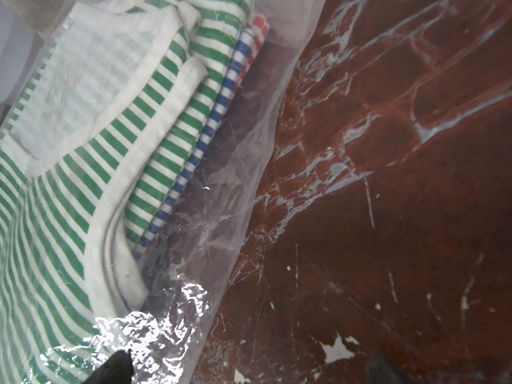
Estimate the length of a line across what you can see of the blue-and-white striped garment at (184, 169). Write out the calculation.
Physical span: about 14.3 cm
Edge pixels: (142, 255), (254, 32)
Span in pixels = sqrt((254 - 142)^2 + (255 - 32)^2) = 250 px
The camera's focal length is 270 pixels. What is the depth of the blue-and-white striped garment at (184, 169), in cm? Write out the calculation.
Depth = focal length * physical span / span in pixels = 270 * 14.3 / 250 = 15.4 cm
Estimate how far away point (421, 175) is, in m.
0.108
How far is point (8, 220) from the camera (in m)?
0.210
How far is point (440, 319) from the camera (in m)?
0.094
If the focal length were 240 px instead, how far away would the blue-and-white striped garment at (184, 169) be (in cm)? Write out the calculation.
Depth = focal length * physical span / span in pixels = 240 * 14.3 / 250 = 13.7 cm
